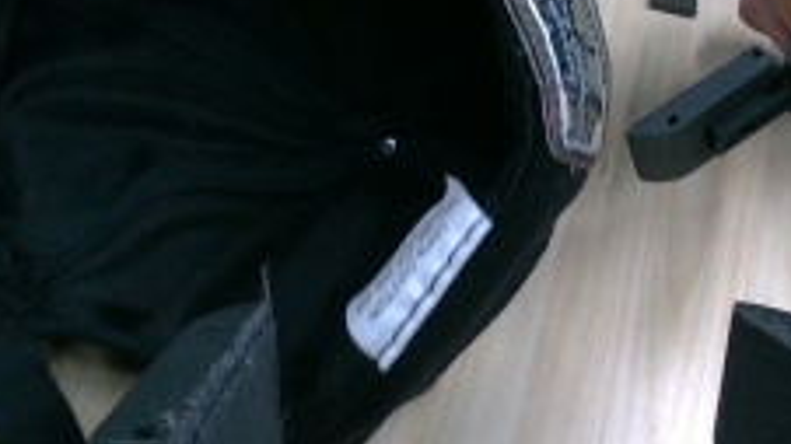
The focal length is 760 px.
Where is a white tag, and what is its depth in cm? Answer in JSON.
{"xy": [390, 309], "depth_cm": 12.1}
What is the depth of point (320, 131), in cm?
25.1
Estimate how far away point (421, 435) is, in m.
0.201
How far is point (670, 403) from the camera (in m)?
0.215
